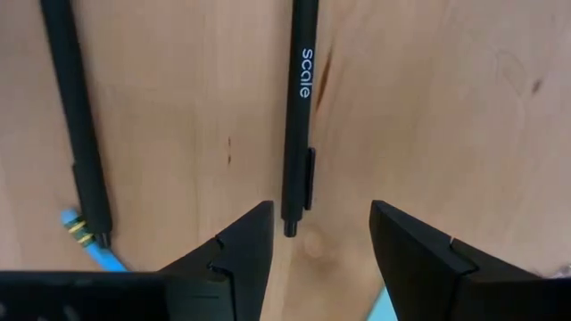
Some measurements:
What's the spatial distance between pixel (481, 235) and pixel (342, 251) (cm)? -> 7.0 cm or so.
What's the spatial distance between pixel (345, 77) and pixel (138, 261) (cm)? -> 13.6 cm or so.
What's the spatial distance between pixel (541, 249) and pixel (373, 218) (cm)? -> 11.8 cm or so.
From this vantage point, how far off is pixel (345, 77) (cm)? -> Maybe 12.2 cm.
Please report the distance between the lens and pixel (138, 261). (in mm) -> Looks like 148 mm.
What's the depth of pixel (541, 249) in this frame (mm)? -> 144 mm or so.
